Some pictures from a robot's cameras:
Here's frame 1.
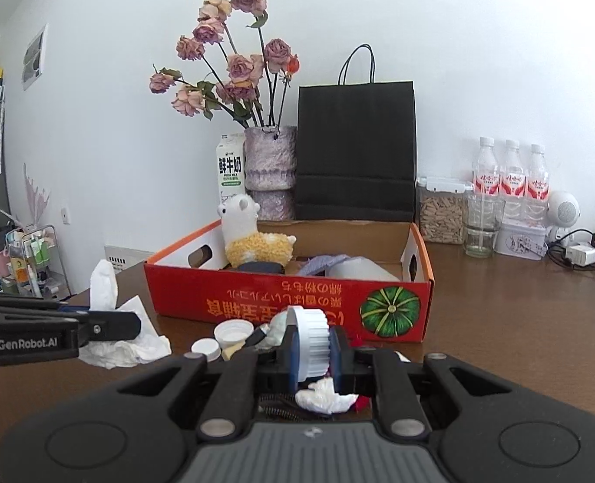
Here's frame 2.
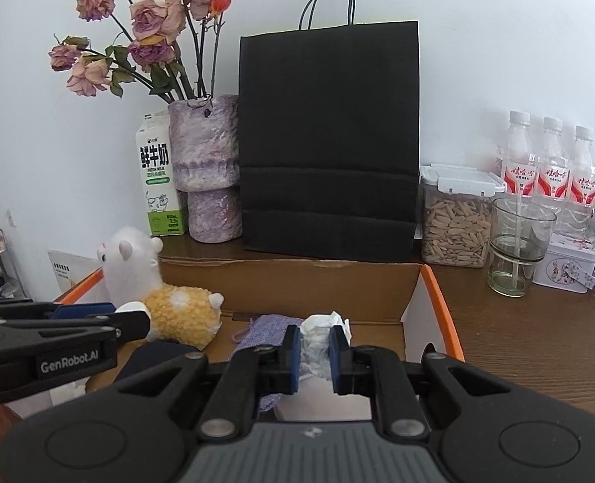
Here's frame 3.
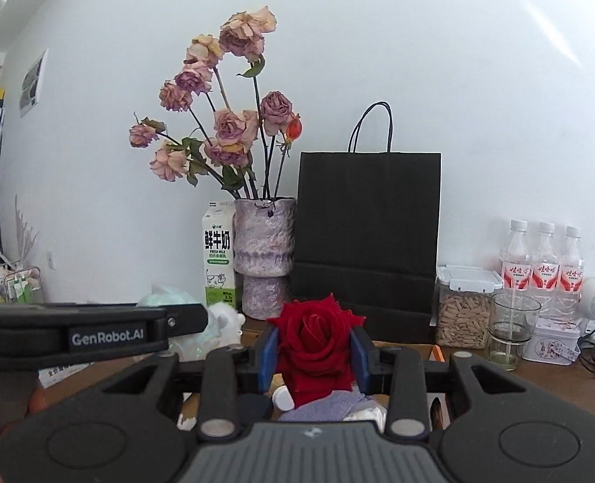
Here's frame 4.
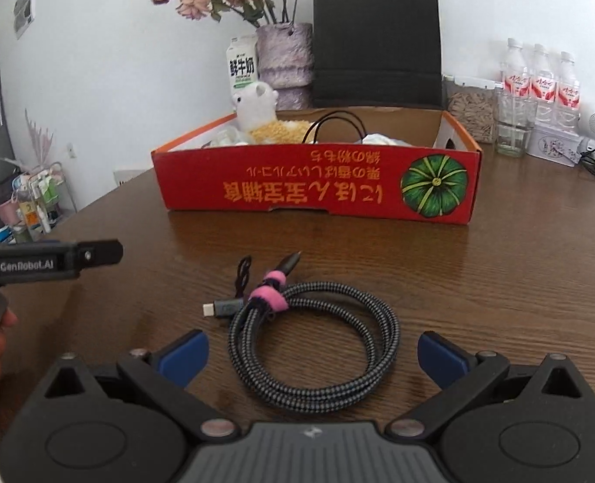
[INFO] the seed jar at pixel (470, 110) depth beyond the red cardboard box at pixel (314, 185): 215 mm
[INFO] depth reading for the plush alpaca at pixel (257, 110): 418 mm
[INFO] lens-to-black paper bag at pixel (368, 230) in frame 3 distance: 531 mm
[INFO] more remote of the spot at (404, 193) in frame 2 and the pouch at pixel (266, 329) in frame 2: the spot at (404, 193) in frame 2
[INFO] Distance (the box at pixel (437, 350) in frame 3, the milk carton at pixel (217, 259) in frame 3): 481 mm
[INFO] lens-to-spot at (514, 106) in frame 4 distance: 429 mm
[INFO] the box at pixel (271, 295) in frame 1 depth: 325 mm
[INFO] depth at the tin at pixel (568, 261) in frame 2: 318 mm
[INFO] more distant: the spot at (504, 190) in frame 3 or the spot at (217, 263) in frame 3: the spot at (217, 263) in frame 3
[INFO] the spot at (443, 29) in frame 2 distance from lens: 377 mm
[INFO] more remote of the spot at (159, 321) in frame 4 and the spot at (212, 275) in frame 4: the spot at (212, 275) in frame 4
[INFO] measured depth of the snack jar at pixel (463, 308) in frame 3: 476 mm
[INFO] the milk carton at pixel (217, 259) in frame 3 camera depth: 678 mm
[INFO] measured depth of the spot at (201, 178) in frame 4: 316 mm
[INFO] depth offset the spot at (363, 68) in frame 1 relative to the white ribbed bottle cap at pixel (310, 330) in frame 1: 537 mm
